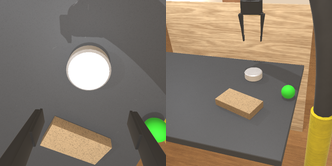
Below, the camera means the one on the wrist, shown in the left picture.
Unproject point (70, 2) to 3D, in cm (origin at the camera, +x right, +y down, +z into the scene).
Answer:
(-2.1, -13.5, 23.2)

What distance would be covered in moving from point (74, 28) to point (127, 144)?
0.352 m

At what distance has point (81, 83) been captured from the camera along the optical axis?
268 millimetres

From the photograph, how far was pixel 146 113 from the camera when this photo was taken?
1.126 feet

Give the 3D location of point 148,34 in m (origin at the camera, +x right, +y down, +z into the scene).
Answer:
(0.121, -0.089, 0.251)

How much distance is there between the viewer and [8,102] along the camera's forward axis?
1.130ft

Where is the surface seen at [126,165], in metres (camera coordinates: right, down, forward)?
(0.145, 0.276, 0.456)

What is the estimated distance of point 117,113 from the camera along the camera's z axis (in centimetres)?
34.6

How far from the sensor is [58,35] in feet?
0.852

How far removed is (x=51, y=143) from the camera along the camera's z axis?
1.210ft

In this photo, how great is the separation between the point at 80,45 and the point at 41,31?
2.95 inches

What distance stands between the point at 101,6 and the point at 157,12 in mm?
96

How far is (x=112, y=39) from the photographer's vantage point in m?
0.259

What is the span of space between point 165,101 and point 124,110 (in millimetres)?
98

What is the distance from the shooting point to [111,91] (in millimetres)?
316

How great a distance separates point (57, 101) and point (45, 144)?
13.0 cm

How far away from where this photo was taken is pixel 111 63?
0.925 feet
